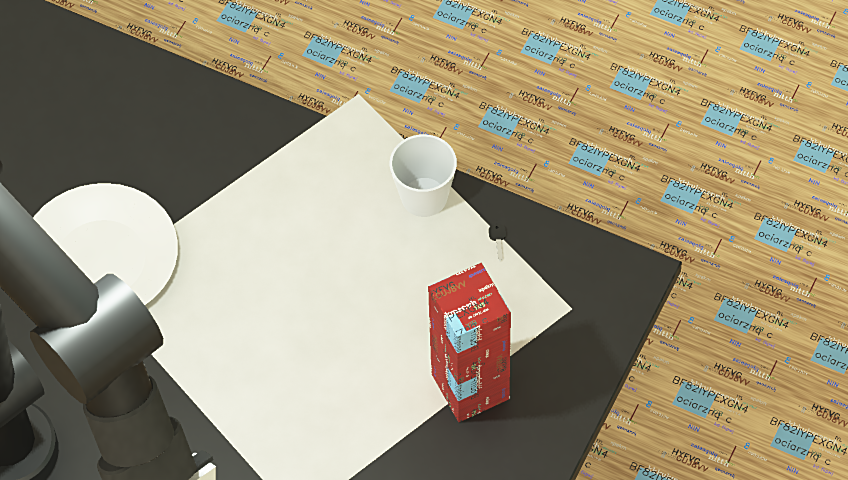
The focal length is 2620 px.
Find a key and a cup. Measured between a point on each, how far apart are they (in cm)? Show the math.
Key: pixel (497, 237), depth ≈ 319.5 cm
Cup: pixel (423, 173), depth ≈ 323.2 cm
Difference in the image plane ≈ 12.0 cm
Depth difference = 323.2 − 319.5 = 3.7 cm
Straight-line distance = √(difference in the image plane² + depth difference²) = √(12.0² + 3.7²) = 12.6 cm
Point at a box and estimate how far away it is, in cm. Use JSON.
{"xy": [470, 341], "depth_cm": 291.2}
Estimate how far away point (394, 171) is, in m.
3.172
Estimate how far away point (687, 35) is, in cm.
412.8
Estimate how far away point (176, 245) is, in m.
3.176
